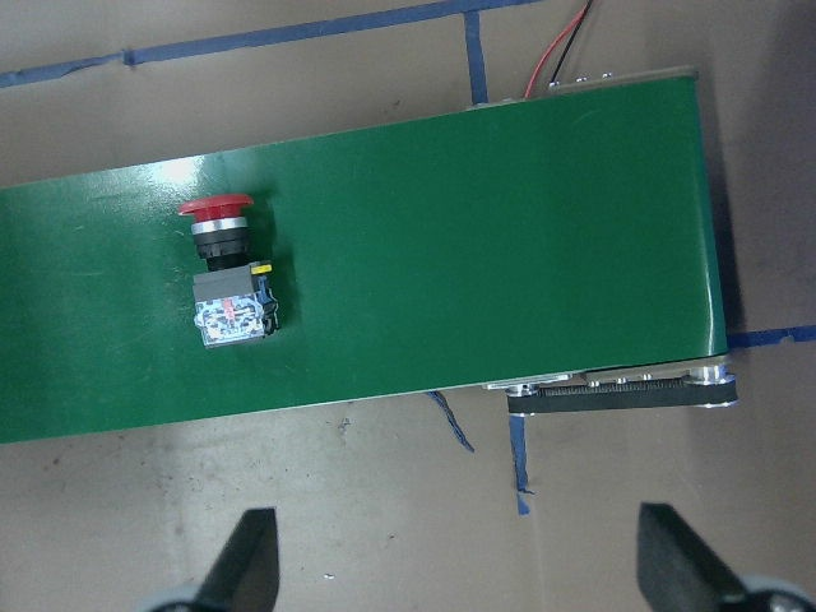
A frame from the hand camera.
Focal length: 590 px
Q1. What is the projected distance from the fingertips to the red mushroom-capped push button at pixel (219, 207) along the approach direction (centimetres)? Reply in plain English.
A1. Counting only the direction the gripper points, the red mushroom-capped push button at pixel (219, 207) is ahead of the jaw tips by 17.4 centimetres.

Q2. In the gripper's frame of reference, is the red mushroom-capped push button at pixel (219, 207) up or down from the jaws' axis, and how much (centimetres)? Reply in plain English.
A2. The up/down move of the end effector in its own frame that lines it up with the red mushroom-capped push button at pixel (219, 207) is 9.3 centimetres up.

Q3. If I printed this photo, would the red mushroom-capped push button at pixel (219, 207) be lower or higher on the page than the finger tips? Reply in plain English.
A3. The red mushroom-capped push button at pixel (219, 207) is higher in the photo.

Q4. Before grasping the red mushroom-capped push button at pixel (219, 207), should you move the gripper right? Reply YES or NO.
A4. NO

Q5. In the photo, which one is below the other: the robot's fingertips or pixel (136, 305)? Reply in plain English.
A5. In the photo, the robot's fingertips are below pixel (136, 305).

